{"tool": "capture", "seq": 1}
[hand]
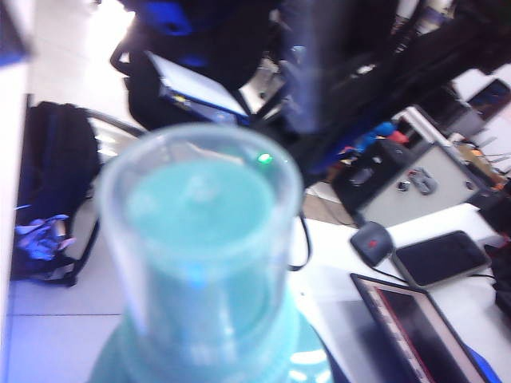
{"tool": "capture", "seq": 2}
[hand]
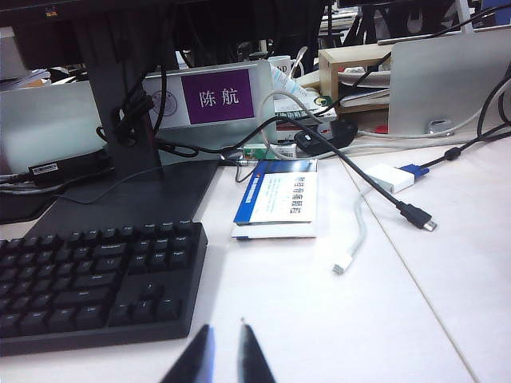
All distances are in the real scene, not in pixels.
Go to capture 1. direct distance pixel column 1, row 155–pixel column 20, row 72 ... 13.3 centimetres
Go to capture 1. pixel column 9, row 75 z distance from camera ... 36.0 centimetres
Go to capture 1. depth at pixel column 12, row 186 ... 28.1 centimetres
